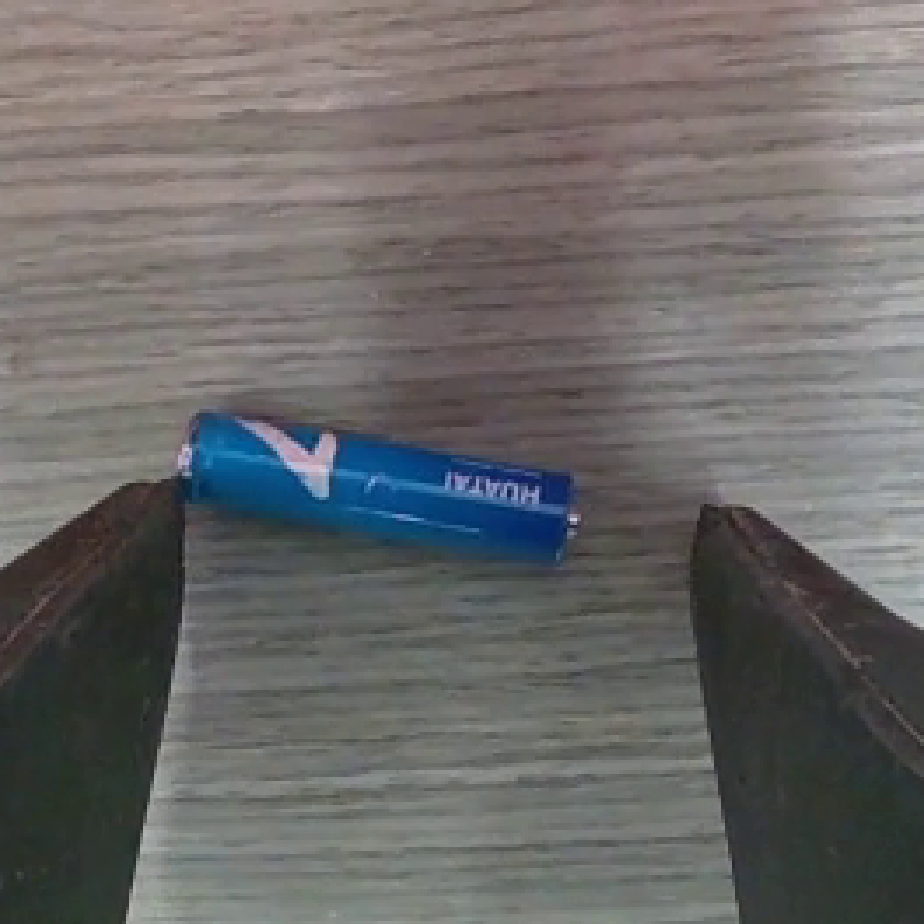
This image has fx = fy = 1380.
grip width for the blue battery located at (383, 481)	1 centimeter
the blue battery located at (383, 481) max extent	4 centimeters
